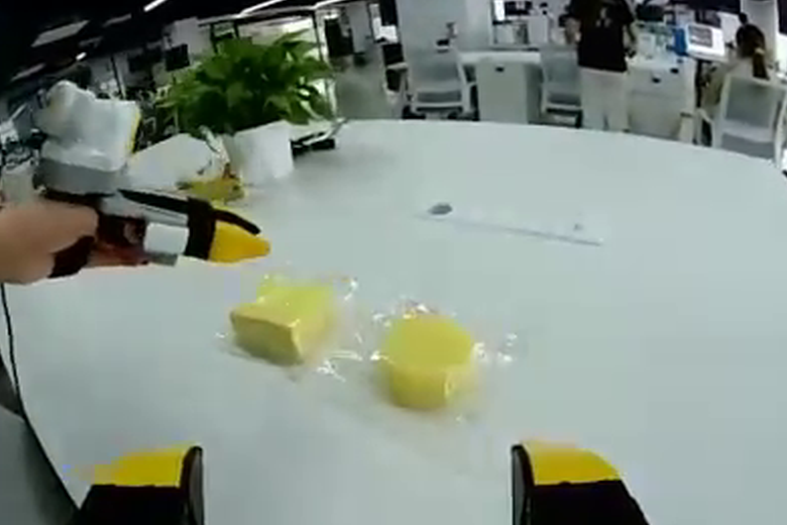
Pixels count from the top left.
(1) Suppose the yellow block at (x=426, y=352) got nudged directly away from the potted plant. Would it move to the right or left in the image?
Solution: right
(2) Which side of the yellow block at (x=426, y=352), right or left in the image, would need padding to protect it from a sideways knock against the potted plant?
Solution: left
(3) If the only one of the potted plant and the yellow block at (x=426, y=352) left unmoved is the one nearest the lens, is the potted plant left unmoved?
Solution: no
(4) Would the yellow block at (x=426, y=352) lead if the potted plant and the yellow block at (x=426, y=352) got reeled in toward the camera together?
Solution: yes
